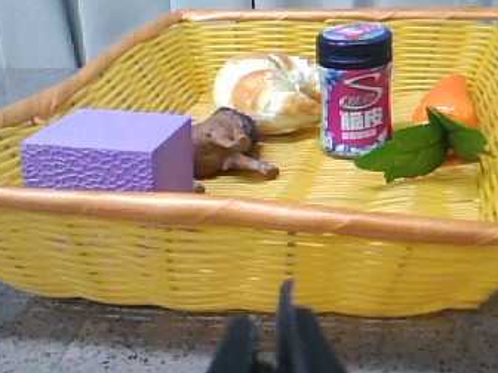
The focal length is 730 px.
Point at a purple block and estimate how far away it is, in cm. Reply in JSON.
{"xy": [117, 150], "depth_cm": 30.7}
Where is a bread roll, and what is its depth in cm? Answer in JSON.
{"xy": [271, 86], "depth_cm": 49.4}
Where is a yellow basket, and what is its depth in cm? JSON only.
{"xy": [371, 246], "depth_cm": 25.0}
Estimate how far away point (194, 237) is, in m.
0.259
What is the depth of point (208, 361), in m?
0.288
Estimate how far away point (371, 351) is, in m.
0.288
